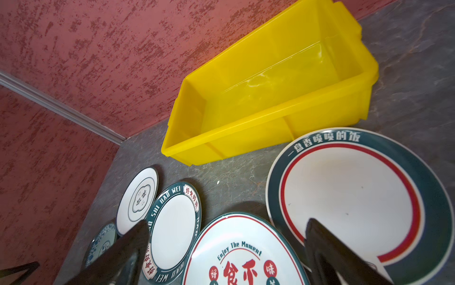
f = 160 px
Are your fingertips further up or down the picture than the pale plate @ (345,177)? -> The fingertips are further down in the picture.
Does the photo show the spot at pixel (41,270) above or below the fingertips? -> In the photo, the spot at pixel (41,270) is below the fingertips.
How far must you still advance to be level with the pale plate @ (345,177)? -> About 10.9 cm, forward only.
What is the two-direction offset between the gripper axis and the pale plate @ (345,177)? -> Move 16.1 cm right and 5.0 cm down.
